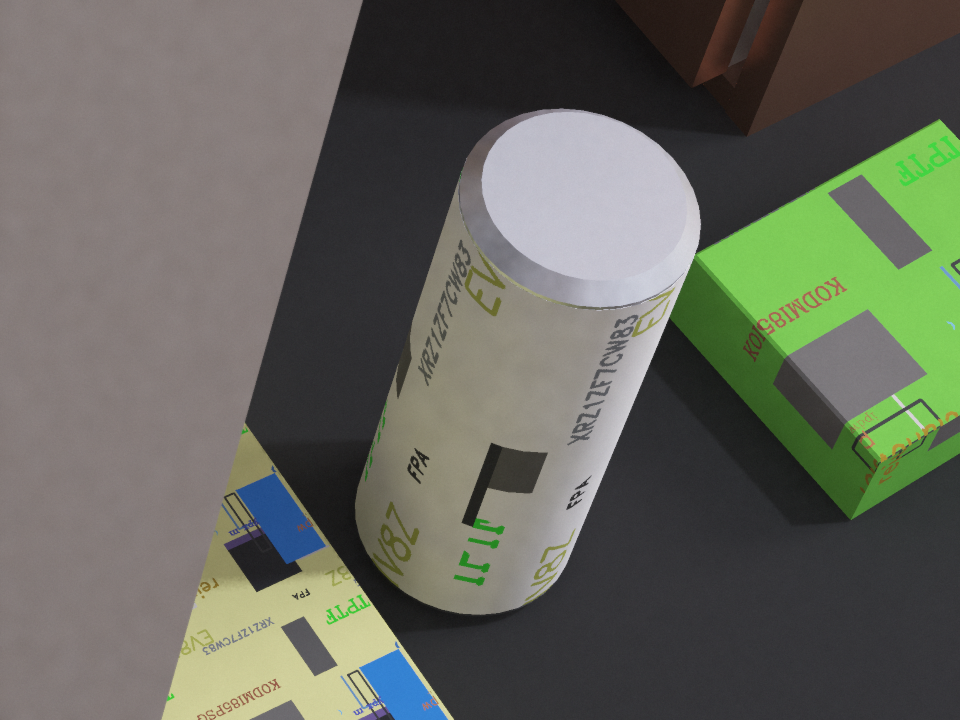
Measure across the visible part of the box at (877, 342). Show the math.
Real size ≈ 7.6 cm
Edge pixels: (797, 198), (944, 462)
Size in the image = √((944 − 797)² + (462 − 198)²) = 302 px
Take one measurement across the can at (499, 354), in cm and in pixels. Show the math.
Real size ≈ 5.2 cm
Edge pixels: (412, 323), (632, 403)
Size in the image = √((632 − 412)² + (403 − 323)²) = 234 px
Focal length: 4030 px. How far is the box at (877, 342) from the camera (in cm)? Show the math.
Depth = focal length × real size ÷ size in the image = 4030 × 7.6 ÷ 302 = 101.4 cm
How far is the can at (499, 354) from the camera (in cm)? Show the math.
Depth = focal length × real size ÷ size in the image = 4030 × 5.2 ÷ 234 = 89.6 cm
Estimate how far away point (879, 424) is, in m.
0.98
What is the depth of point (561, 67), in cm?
105.6
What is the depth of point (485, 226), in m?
0.85
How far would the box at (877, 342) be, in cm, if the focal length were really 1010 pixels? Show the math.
Depth = focal length × real size ÷ size in the image = 1010 × 7.6 ÷ 302 = 25.4 cm
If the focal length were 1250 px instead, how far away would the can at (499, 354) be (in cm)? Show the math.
Depth = focal length × real size ÷ size in the image = 1250 × 5.2 ÷ 234 = 27.8 cm
